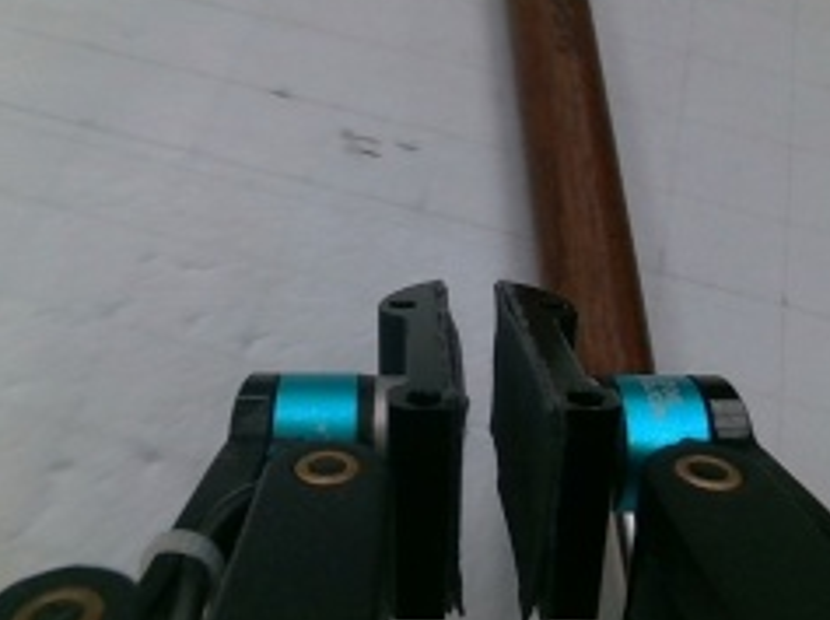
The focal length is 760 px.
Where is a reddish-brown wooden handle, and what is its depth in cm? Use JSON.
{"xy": [590, 267], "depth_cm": 12.6}
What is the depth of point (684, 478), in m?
0.070
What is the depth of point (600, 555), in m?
0.080
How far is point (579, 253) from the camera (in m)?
0.129
